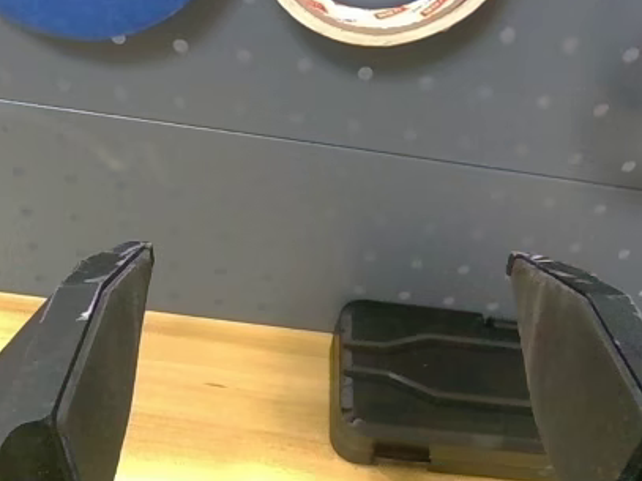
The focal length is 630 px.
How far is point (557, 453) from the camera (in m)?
0.10
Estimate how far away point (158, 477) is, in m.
0.28
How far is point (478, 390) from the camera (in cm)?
30.3
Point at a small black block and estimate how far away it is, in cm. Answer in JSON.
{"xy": [432, 401], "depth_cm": 29.5}
